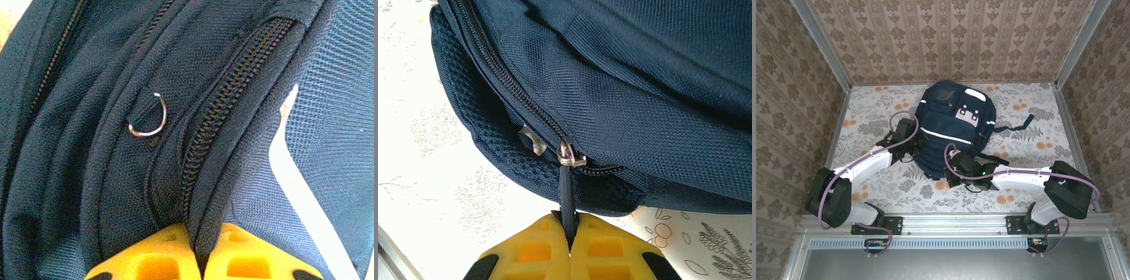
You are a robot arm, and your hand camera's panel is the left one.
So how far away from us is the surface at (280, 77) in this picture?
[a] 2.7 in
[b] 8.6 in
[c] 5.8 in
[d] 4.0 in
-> a
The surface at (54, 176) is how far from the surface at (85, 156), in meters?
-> 0.012 m
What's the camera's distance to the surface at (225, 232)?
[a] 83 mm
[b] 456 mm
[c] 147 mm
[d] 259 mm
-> a
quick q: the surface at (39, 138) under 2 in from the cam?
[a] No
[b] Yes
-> a
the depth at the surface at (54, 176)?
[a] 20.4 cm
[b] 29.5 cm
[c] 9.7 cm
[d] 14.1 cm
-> c
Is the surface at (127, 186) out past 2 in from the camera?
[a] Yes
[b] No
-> a
